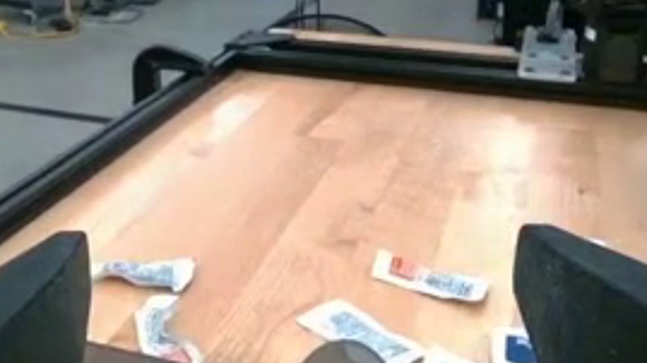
the spot at pixel (x=585, y=106) camera range: 72 cm
camera range to the spot at pixel (x=395, y=10): 356 cm
direct distance the spot at pixel (x=614, y=56)–the spot at pixel (x=619, y=193): 21 cm
sensor-to-spot at pixel (x=619, y=193) distance: 56 cm
depth reading for the spot at pixel (x=282, y=270): 45 cm
